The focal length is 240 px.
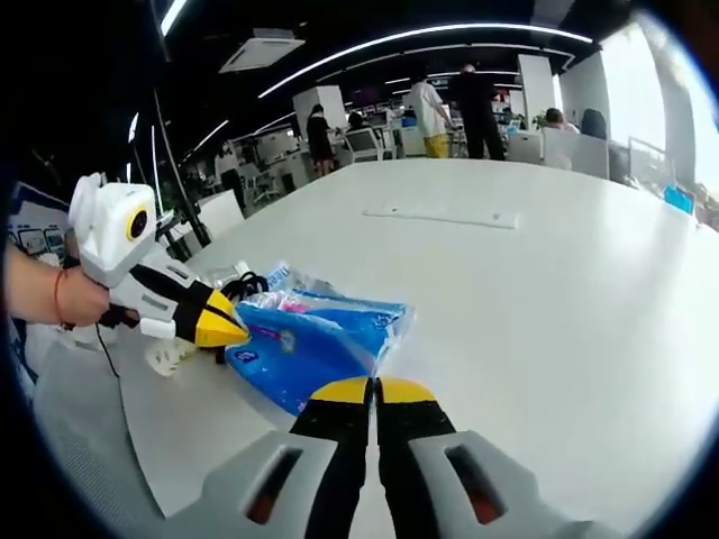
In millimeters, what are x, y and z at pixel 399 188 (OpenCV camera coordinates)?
(78, -223, 592)

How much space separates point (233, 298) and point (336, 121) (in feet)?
17.956

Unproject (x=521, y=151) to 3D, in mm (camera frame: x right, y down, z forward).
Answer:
(1749, -1406, 2049)

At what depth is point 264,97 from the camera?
13.714 ft

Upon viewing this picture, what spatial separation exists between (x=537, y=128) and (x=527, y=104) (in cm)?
220.7

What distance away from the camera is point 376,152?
2726mm

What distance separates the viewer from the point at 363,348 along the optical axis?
138 millimetres

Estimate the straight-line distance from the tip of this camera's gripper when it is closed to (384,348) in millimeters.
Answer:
18

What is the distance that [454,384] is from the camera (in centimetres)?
16.4

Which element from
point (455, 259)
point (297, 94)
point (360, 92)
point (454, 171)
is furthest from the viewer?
point (297, 94)

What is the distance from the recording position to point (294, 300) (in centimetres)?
19.6

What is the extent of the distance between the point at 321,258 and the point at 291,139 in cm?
559.1

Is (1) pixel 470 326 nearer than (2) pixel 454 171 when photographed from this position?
Yes

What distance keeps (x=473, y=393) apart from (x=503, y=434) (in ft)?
0.141

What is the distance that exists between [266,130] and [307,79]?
1.625 meters

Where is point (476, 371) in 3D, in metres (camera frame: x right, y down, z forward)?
(0.088, 0.080, 0.168)

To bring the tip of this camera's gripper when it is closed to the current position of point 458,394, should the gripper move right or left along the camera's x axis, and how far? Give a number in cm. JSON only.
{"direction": "right", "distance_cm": 5.7}

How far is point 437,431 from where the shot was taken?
0.205 feet

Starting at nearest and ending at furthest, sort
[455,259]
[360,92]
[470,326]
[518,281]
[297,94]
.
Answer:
[470,326] < [518,281] < [455,259] < [360,92] < [297,94]

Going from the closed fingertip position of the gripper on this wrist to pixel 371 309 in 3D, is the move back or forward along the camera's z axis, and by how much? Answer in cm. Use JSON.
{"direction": "forward", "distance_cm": 5.3}

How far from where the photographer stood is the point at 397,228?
398 millimetres

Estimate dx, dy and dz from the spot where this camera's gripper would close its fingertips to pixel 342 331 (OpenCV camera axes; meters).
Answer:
(-0.029, -0.017, 0.024)

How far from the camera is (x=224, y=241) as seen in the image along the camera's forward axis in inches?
22.26

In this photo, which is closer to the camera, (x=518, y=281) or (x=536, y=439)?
(x=536, y=439)

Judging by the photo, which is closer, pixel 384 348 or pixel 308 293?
pixel 384 348

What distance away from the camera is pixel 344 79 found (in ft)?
14.051

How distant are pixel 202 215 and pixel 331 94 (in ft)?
15.111
